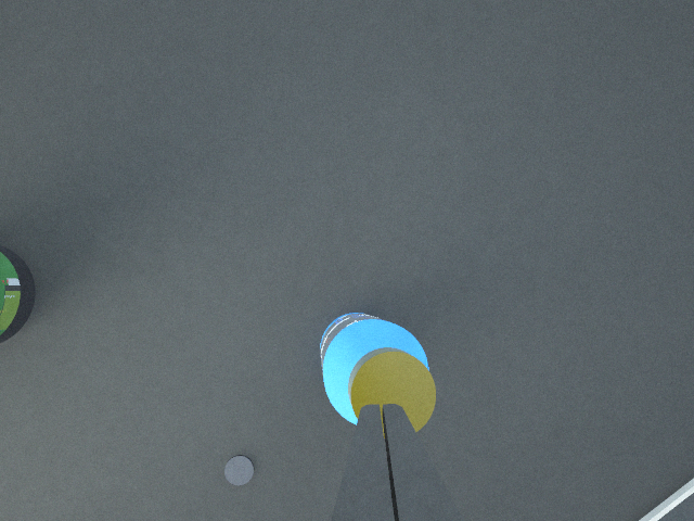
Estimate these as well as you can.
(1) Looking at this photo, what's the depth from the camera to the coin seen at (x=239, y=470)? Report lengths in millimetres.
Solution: 285 millimetres or so.
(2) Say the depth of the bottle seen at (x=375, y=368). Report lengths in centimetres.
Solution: It's roughly 16.0 centimetres from the lens.
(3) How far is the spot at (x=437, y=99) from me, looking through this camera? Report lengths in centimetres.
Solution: Around 31.5 centimetres.
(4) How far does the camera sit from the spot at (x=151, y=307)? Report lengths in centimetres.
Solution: It's 29.1 centimetres away.
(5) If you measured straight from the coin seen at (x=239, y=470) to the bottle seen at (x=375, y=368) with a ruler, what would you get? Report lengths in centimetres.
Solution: My estimate is 17.4 centimetres.
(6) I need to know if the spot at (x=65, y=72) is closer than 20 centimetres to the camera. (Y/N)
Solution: N
